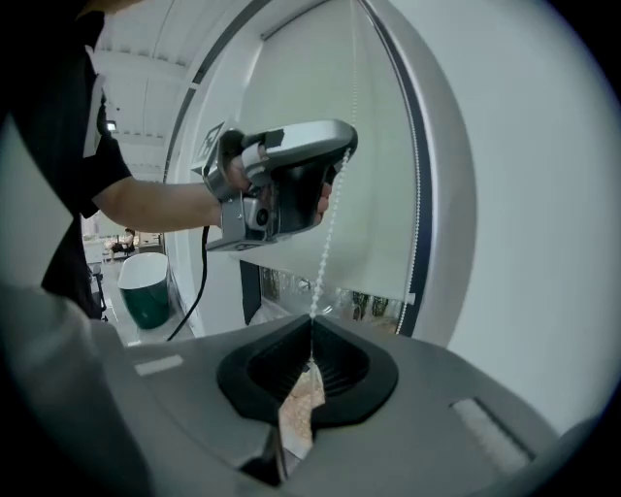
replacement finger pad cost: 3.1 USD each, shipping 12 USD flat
Q: From the camera, how far is the roller blind seen at x=382, y=214 (millimeters)? Format: JSON
A: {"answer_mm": 280}
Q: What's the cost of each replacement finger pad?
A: Each replacement finger pad costs 3.1 USD.
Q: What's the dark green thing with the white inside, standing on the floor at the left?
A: It looks like a freestanding bathtub.
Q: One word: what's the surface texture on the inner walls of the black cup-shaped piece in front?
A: Ribbed
Q: Give me the depth of point x=357, y=192. (Unit: millimeters) Format: JSON
A: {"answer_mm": 303}
Q: Say which is nearer to the lens: point x=383, y=217 or point x=308, y=159. Format: JSON
A: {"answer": "point x=308, y=159"}
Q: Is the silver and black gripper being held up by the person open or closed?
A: I can't tell for sure whether it's open or closed from this view.
